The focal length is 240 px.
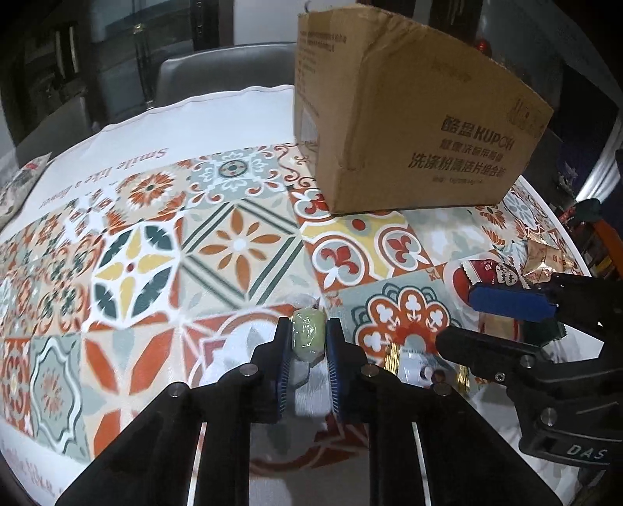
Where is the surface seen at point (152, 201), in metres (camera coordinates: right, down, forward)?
(-0.151, -0.062, 0.190)

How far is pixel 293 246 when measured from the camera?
169 millimetres

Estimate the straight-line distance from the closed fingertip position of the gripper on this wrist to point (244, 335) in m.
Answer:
0.037

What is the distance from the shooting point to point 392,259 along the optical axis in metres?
0.168

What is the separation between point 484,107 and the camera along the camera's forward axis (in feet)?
0.353

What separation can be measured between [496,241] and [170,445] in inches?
11.30

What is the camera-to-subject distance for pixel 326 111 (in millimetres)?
141

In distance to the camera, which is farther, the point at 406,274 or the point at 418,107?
the point at 406,274

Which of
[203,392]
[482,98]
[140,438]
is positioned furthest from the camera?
[482,98]

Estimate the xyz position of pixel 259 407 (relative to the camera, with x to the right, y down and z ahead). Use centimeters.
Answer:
(-1.6, 4.7, 6.8)

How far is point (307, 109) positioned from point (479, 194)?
19.4cm

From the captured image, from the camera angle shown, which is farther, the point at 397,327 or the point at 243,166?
the point at 243,166

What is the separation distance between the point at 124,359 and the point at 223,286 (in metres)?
0.087

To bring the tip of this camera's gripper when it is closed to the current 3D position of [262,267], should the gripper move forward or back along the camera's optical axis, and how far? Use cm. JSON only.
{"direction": "forward", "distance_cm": 2.6}

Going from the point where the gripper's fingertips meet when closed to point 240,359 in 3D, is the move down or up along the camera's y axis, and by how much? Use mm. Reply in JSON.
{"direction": "down", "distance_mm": 18}

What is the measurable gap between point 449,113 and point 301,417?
0.671 feet

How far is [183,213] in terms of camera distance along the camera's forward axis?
182 mm

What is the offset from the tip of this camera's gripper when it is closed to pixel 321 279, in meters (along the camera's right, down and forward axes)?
(0.008, -0.025, 0.025)

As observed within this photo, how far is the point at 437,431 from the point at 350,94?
0.511 ft

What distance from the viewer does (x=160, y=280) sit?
14.5cm

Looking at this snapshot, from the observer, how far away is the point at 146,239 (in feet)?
0.538

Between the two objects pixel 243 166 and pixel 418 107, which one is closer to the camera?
pixel 418 107

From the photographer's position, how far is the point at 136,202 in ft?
0.619

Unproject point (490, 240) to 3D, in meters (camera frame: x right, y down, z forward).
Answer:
(0.185, -0.025, 0.192)

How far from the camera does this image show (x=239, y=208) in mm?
187

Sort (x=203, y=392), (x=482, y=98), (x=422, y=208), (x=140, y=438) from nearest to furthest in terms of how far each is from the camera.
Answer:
(x=140, y=438), (x=203, y=392), (x=482, y=98), (x=422, y=208)

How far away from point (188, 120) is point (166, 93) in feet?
0.704
